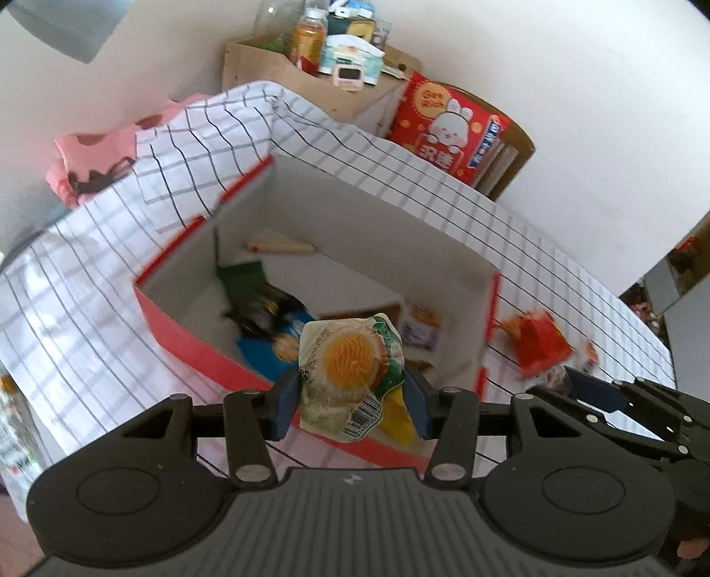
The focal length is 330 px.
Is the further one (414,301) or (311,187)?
(414,301)

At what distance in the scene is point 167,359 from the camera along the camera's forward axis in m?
0.282

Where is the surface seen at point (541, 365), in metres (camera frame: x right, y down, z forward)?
(0.239, 0.089, 0.364)

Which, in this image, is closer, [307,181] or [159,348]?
[159,348]

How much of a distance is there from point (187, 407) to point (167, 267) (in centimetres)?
18.6

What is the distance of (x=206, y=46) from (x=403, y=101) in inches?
25.19

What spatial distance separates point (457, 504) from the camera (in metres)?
0.049

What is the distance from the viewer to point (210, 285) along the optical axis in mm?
338

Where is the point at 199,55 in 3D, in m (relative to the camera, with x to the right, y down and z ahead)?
(-0.315, -0.497, 0.499)

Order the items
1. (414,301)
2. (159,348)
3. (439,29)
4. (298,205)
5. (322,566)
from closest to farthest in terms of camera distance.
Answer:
1. (322,566)
2. (159,348)
3. (298,205)
4. (414,301)
5. (439,29)

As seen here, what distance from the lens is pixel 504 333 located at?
0.425 metres

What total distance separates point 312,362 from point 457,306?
28.8cm

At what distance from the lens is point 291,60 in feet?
1.824

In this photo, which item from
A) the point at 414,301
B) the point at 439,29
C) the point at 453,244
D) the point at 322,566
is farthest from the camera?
the point at 439,29

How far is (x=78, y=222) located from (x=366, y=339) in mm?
385

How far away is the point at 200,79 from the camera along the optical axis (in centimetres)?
55.4

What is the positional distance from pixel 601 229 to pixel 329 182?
1.265m

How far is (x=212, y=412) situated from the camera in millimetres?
88

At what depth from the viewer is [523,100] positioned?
2.856ft

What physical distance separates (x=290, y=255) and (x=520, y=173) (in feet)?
3.472

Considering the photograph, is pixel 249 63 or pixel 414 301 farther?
pixel 249 63

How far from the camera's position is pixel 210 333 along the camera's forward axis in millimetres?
312

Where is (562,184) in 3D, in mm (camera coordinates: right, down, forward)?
(790, -417, 1016)
